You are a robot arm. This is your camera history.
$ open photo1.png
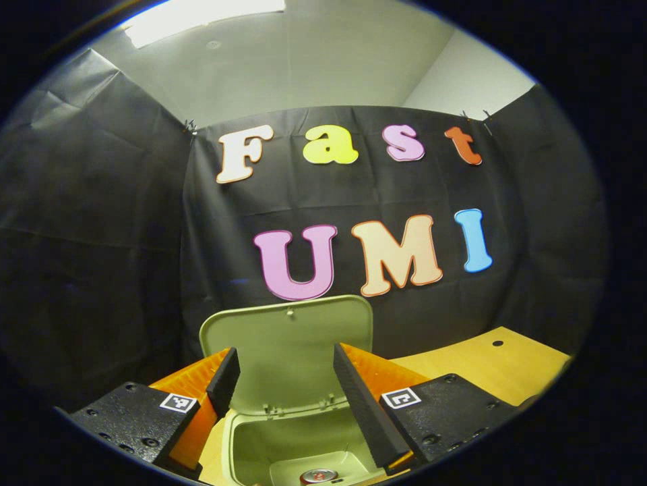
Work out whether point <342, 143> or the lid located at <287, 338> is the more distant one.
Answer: Point <342, 143>.
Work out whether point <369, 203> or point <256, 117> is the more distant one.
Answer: Point <256, 117>.
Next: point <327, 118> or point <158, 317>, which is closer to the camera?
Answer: Point <158, 317>.
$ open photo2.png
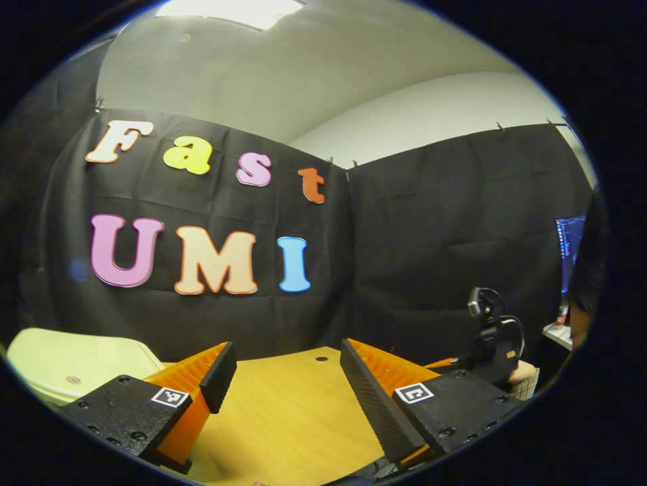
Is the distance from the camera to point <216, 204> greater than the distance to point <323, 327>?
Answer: Nope.
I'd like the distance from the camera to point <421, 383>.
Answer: Approximately 0.070 meters.
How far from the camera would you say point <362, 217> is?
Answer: Approximately 1.237 meters.
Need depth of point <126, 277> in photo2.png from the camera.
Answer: Approximately 0.455 meters.
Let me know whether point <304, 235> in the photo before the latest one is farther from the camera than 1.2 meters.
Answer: Nope.
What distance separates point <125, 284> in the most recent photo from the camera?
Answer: Approximately 0.448 meters.
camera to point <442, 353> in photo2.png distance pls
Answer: Approximately 0.790 meters.
